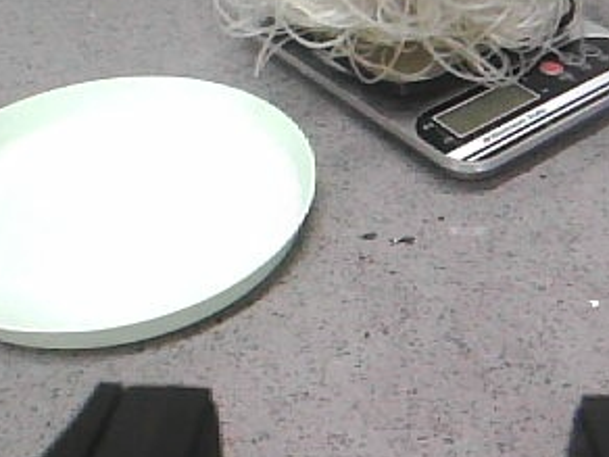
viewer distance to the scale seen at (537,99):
50.0 cm
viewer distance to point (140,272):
44.9 cm
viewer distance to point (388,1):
48.0 cm
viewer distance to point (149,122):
53.2 cm
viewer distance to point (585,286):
42.4 cm
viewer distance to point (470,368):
39.4 cm
